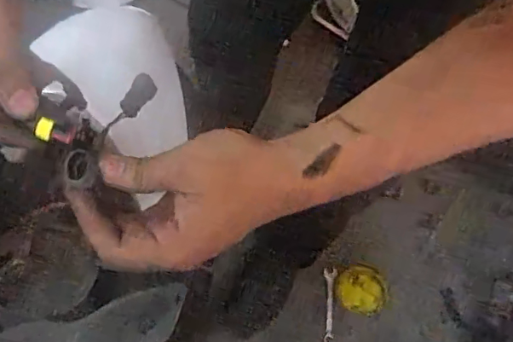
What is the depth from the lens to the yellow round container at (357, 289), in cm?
106.5
